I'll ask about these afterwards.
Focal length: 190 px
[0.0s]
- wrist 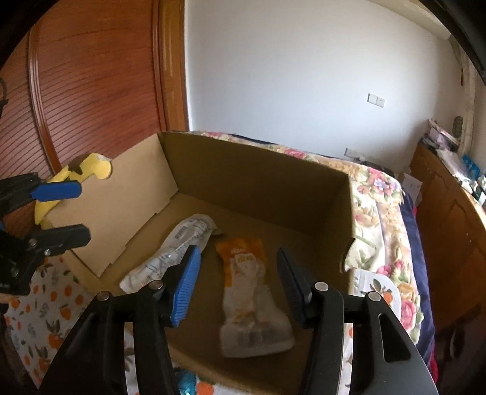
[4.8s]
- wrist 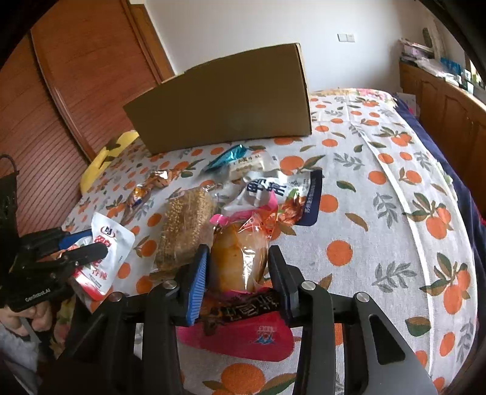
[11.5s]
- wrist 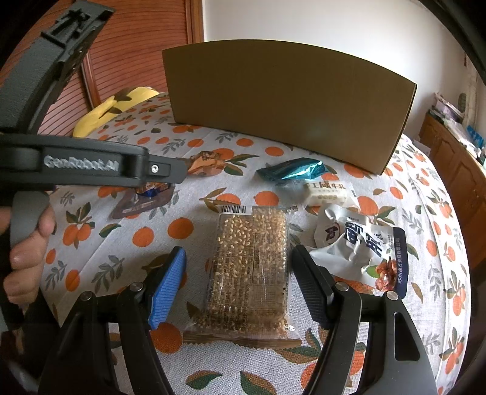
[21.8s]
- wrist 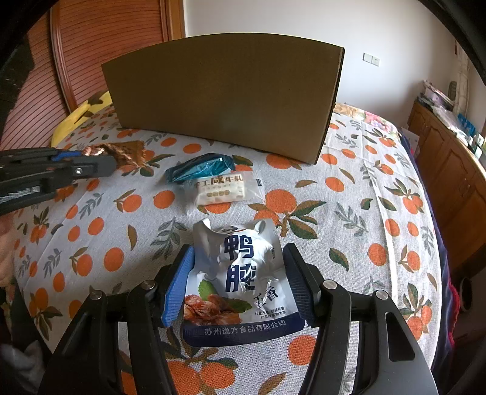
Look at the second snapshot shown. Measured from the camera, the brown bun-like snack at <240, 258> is 102 mm away.
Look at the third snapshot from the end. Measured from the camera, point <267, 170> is 193 mm away.
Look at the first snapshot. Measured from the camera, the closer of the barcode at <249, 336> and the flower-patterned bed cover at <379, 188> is the barcode.
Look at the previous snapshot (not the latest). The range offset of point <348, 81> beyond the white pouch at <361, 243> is 23 mm.
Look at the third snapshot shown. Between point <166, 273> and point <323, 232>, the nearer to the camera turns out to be point <166, 273>.
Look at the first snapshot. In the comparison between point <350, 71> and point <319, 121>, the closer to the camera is point <350, 71>.
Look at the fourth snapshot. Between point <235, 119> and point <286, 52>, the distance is 86 mm.
